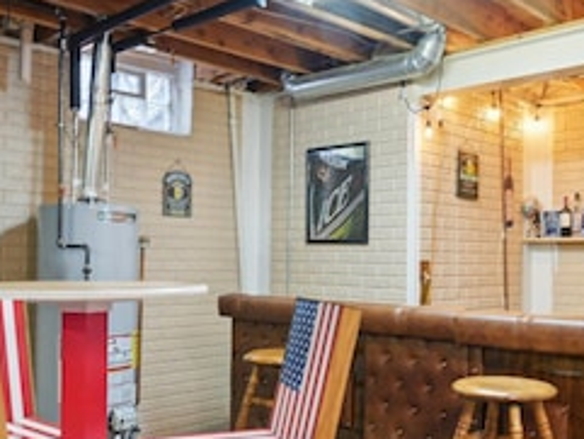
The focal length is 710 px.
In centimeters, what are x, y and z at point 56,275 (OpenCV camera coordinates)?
(-134, 33, 418)

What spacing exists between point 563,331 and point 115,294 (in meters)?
1.84

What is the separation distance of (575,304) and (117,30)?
3.94 m

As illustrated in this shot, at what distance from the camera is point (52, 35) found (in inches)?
187

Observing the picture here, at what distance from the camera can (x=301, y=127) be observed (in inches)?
222

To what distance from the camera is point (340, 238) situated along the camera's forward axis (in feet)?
17.3

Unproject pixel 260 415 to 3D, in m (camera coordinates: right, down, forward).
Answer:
(-0.17, 1.10, 3.99)

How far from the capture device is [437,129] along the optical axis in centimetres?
502

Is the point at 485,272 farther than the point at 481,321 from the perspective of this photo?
Yes

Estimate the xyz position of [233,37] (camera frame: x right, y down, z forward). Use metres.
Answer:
(-0.37, -1.20, 4.81)

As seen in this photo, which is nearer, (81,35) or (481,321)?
(481,321)

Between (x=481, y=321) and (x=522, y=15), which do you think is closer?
(x=481, y=321)

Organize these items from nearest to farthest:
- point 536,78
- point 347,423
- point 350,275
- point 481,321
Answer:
point 481,321 → point 347,423 → point 536,78 → point 350,275

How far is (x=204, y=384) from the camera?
5.42m

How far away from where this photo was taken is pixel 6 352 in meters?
2.33

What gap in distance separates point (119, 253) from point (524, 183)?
341 cm

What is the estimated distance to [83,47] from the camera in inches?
177

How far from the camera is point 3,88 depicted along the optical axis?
4529mm

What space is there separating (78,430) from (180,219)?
354cm

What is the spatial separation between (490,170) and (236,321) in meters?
2.50

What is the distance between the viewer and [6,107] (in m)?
4.53

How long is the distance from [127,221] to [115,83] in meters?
0.91

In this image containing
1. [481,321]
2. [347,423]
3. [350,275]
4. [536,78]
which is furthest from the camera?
[350,275]
